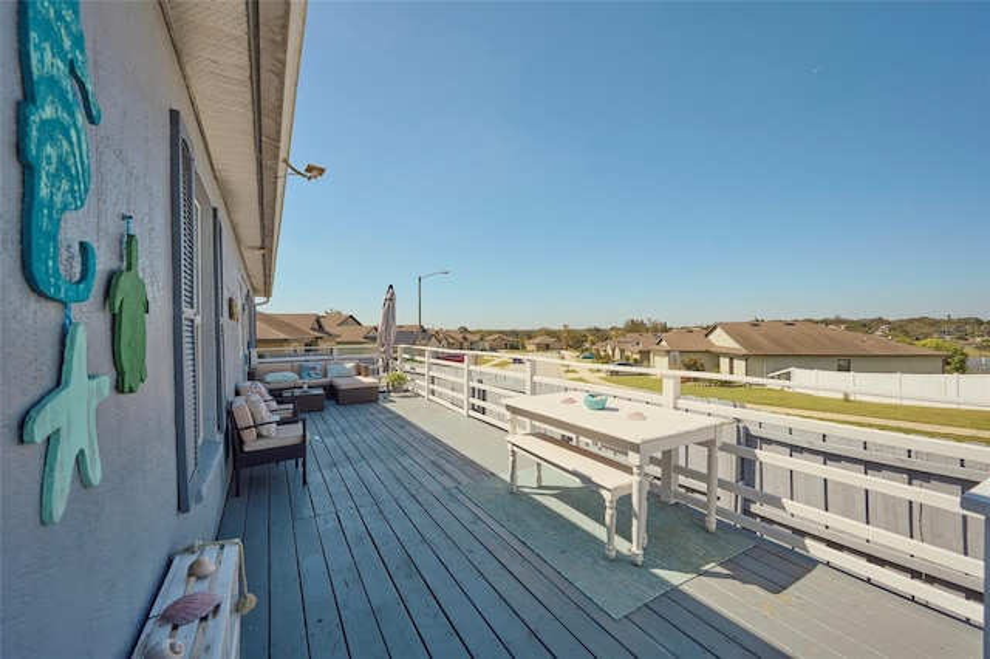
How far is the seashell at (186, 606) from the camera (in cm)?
145.5
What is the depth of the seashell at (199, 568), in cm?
175.7
